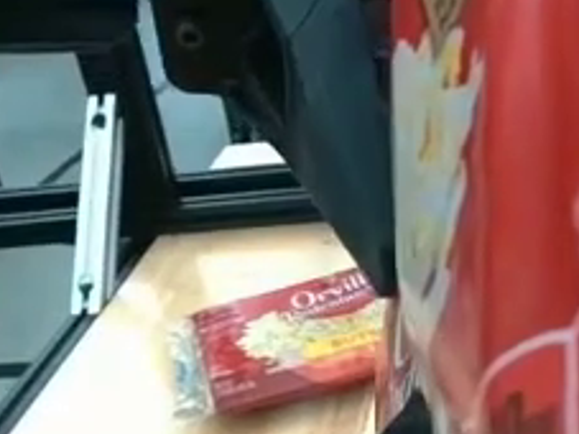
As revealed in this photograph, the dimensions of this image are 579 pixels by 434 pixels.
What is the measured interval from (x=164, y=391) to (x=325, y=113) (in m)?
0.337

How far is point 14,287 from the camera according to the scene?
259.4 centimetres

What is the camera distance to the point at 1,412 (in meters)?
0.434

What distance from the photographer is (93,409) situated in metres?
0.421

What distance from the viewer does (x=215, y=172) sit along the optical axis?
2.140ft

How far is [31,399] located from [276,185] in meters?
0.251

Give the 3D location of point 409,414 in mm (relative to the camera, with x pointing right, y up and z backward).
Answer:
(14, -22, -91)

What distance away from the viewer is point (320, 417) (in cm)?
37.9

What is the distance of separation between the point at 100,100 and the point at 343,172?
481mm

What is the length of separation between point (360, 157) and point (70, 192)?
1.893 feet

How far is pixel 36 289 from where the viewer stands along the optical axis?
2.545m

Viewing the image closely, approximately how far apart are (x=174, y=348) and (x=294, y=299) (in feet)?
0.228

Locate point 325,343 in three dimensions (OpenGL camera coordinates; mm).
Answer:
(18, -62, -404)

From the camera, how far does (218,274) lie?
0.535 m

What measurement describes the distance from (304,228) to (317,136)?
46.6 cm

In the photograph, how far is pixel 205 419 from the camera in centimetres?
39.2

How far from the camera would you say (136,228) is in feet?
1.953

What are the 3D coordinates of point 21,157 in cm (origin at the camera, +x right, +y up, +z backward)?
(-107.6, 23.6, -352.1)
